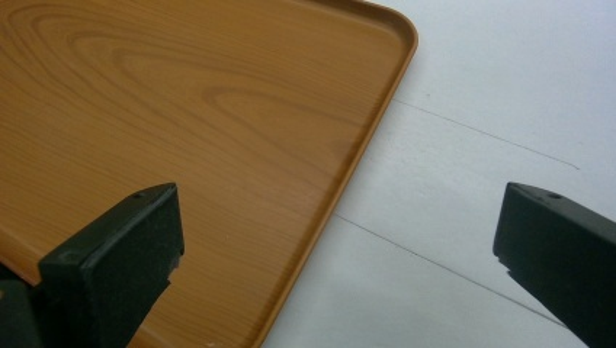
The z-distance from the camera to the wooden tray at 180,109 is 0.220 metres.
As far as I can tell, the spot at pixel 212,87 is 0.229 metres from the camera.
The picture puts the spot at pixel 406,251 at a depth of 0.176 metres.
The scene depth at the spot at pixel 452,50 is 0.243 metres.
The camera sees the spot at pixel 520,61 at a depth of 0.237 metres.
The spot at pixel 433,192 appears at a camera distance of 0.191 metres.
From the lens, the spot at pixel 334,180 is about 0.194 metres away.
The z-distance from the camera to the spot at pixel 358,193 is 0.191 metres.
